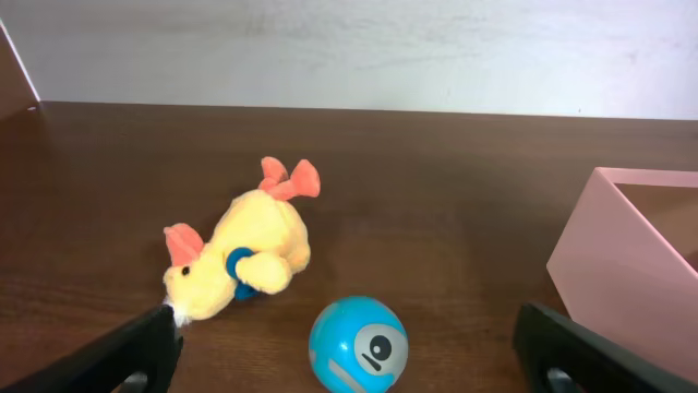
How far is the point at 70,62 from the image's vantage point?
22.81 inches

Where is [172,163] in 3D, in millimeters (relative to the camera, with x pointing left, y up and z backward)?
(225, 43, -447)

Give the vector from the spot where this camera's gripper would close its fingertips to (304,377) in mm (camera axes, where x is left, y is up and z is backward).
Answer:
(29, -83, -133)

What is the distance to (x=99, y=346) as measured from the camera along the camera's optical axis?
6.9 cm

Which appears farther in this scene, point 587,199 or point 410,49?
point 410,49

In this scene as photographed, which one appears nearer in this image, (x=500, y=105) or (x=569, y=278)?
(x=569, y=278)

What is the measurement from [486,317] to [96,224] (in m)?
0.37

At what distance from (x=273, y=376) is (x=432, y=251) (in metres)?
0.17

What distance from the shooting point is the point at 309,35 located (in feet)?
1.77

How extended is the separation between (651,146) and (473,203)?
33.3 cm

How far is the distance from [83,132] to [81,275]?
1.045 feet

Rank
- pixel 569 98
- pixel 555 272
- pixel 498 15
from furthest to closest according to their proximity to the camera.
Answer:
pixel 569 98 → pixel 498 15 → pixel 555 272

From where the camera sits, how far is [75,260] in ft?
1.01

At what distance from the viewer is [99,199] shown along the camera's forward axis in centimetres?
38.2

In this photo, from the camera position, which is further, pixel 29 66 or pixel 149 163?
pixel 29 66

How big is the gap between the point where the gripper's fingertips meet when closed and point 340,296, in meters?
0.19

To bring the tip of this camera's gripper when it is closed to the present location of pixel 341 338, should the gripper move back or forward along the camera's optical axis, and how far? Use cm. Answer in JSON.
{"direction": "forward", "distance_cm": 9.4}

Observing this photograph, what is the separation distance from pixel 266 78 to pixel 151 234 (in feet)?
1.11

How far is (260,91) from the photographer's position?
0.59 meters

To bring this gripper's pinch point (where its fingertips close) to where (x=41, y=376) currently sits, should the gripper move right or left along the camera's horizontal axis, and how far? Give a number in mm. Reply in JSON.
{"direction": "left", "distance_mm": 52}

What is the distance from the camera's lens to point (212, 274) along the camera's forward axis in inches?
9.61

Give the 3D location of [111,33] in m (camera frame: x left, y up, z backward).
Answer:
(0.376, 0.258, -0.551)

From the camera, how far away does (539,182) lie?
0.42 meters

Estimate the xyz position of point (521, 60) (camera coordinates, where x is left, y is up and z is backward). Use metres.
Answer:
(-0.266, 0.212, -0.545)

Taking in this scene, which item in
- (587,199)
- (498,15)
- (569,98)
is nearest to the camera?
(587,199)

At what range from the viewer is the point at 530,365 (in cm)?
8.8

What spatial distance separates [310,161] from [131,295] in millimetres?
249
